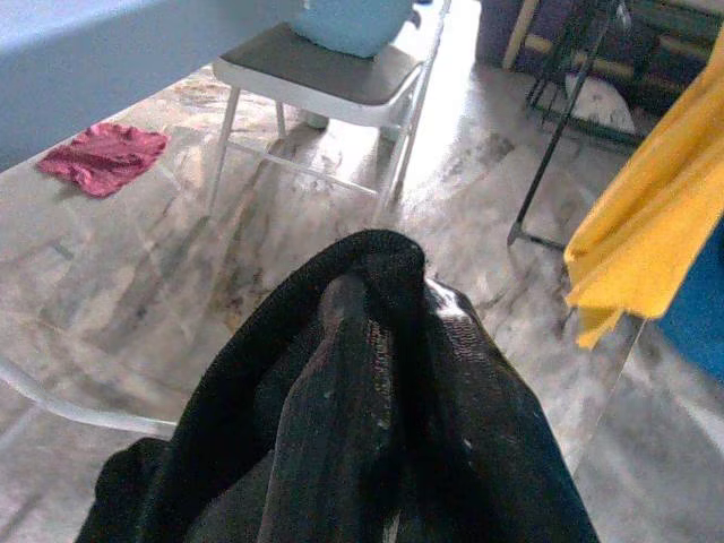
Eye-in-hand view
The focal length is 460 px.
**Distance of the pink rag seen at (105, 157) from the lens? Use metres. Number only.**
1.142

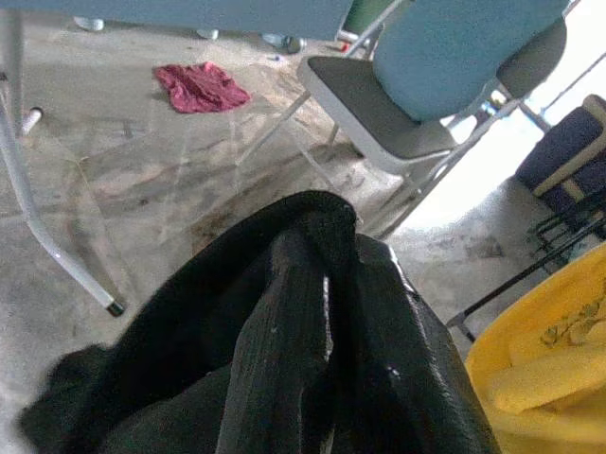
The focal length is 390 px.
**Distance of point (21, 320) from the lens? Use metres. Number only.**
0.687

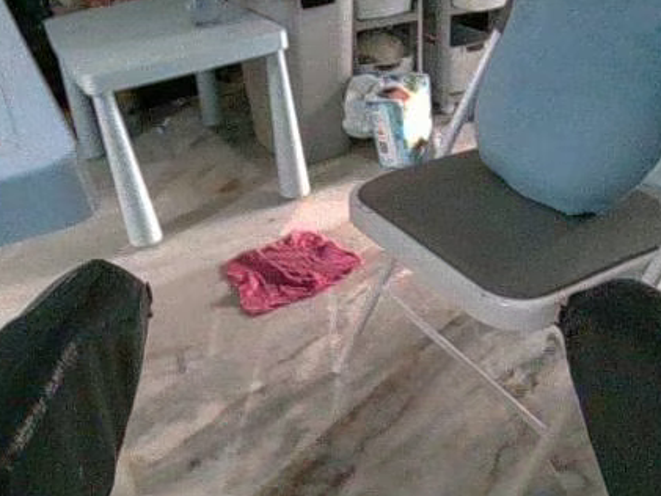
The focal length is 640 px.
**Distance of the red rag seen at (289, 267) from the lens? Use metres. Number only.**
1.424

